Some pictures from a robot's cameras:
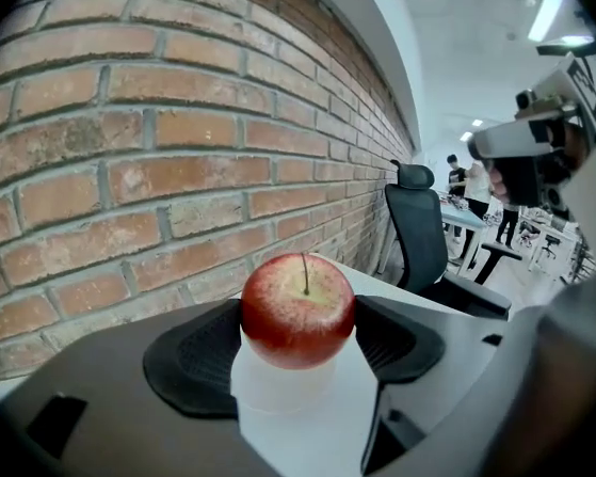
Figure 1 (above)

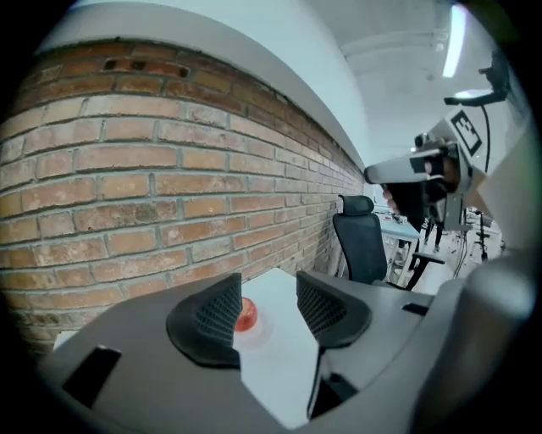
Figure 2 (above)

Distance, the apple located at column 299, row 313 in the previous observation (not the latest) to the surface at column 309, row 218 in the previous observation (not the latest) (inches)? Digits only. 13.0
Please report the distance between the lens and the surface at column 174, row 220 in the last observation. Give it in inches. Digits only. 9.7
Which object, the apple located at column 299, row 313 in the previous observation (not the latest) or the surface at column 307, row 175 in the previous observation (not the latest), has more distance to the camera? surface at column 307, row 175 in the previous observation (not the latest)
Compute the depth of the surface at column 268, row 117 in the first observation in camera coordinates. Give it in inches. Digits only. 8.7
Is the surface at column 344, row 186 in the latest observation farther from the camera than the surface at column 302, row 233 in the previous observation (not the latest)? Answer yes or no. yes
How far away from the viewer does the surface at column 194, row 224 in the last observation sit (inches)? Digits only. 11.0
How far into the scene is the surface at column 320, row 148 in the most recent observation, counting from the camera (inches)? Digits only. 27.0
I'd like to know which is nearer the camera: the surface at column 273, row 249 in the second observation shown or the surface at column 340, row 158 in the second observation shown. surface at column 273, row 249 in the second observation shown
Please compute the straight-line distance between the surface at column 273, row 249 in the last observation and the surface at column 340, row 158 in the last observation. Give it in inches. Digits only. 40.3
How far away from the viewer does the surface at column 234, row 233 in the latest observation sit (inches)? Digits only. 14.3
